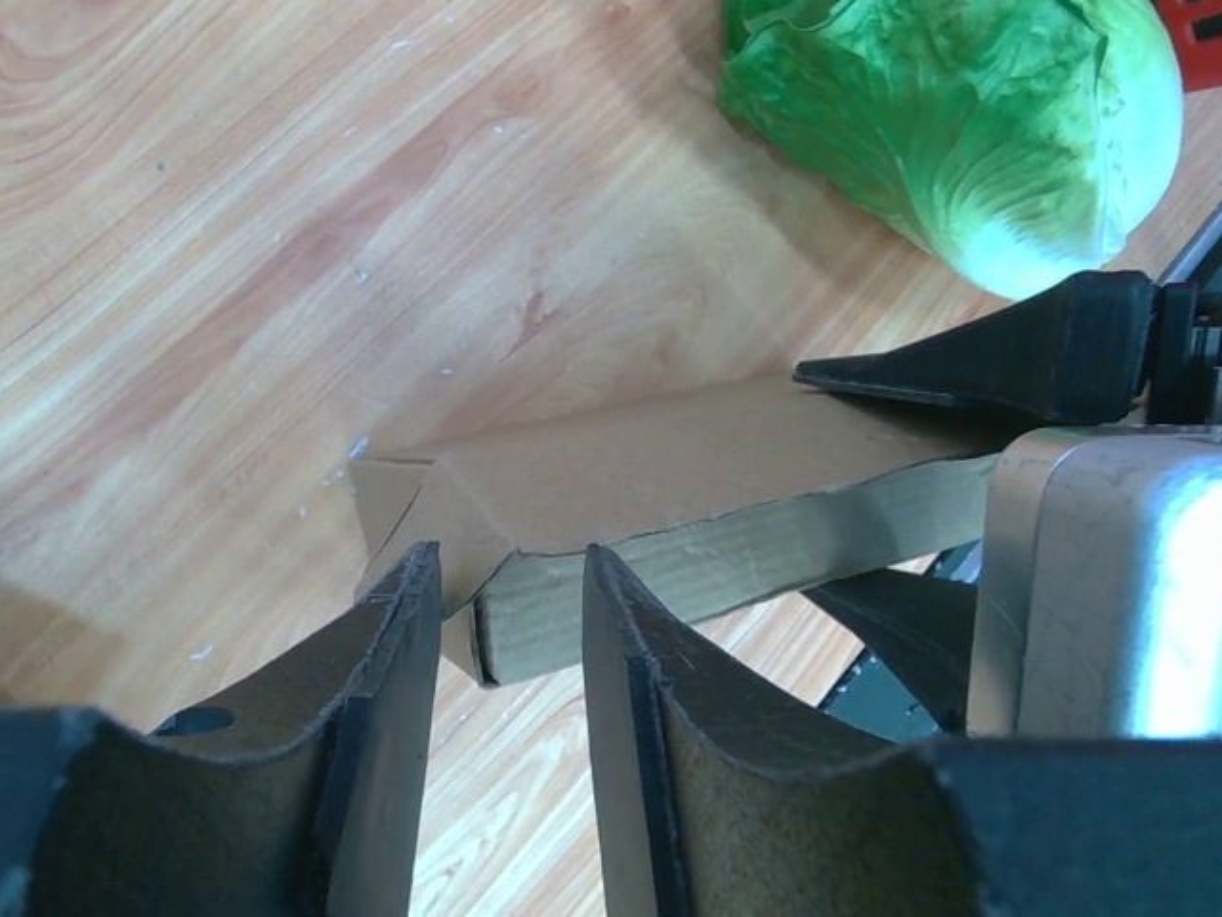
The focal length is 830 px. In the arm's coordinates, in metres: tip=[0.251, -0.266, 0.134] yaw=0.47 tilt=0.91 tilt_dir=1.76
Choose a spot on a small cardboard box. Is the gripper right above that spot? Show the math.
Small cardboard box: at (762, 488)
Where the gripper would land: (388, 512)
Error right in the picture ≈ 0.050 m
Error up in the picture ≈ 0.014 m
Picture right, in the arm's axes = (cos(yaw), sin(yaw)) = (cos(0.47), sin(0.47)) = (0.892, 0.453)
Picture up, in the arm's axes = (-sin(yaw), cos(yaw)) = (-0.453, 0.892)
Move = error right * picture right + error up * picture up = 0.050 * (0.892, 0.453) + 0.014 * (-0.453, 0.892) = (0.038, 0.035) m
Goal = tip + move = (0.251, -0.266) + (0.038, 0.035) = (0.289, -0.231) m
Distance to move = sqrt(0.038^2 + 0.035^2) = 0.052 m
Lined up (within 0.02 m)? 0.052 >= 0.02, so no
